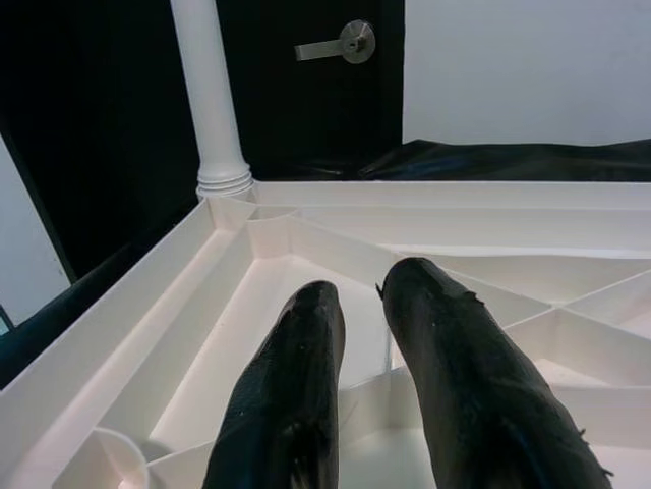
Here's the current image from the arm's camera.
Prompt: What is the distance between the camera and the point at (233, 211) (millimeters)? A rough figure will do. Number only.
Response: 344

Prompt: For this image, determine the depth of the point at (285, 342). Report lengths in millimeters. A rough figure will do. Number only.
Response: 70

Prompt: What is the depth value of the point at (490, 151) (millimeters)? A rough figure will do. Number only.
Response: 474

